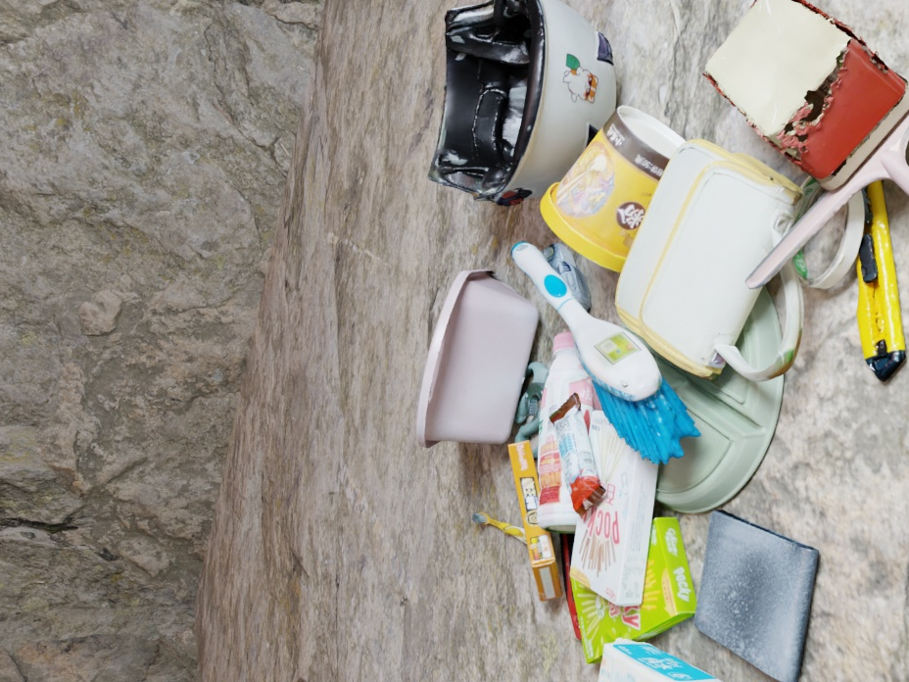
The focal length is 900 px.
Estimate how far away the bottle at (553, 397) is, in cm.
89.5
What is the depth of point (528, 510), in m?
0.925
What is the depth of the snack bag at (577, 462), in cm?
80.9
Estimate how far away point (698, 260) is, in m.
0.651
